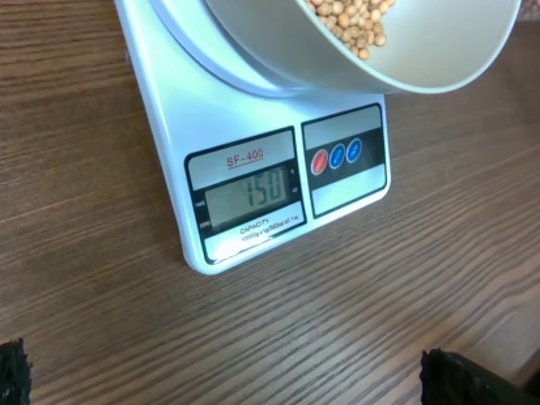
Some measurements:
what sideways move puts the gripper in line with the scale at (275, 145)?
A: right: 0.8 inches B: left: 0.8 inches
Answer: A
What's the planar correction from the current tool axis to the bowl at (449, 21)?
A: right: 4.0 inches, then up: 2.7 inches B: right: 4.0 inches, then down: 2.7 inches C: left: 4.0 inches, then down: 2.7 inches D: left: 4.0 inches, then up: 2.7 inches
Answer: A
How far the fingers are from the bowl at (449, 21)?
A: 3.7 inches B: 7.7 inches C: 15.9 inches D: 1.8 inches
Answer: B
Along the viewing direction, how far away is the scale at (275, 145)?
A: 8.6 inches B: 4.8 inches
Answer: A
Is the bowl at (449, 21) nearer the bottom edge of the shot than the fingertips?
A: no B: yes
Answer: A
